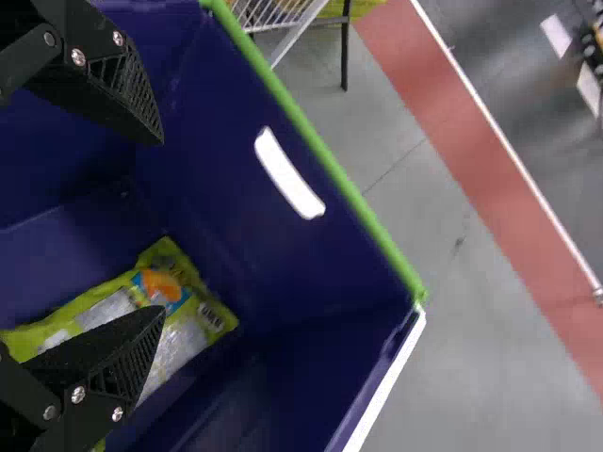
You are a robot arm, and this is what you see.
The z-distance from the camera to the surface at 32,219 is 17.7 inches.
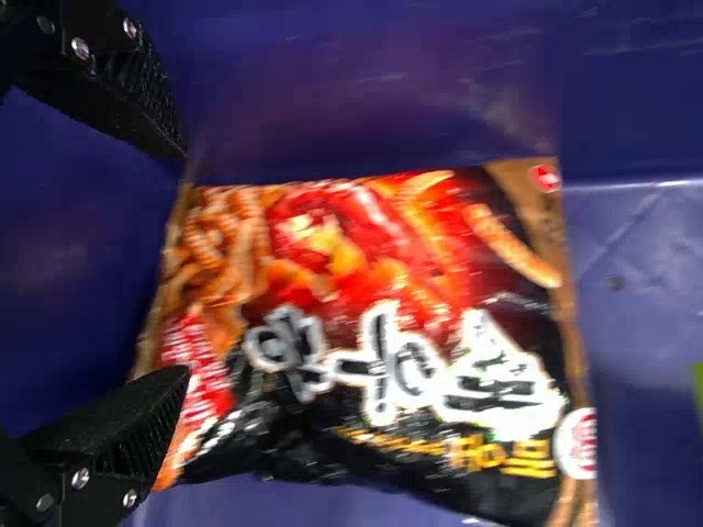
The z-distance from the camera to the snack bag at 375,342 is 7.1 inches.
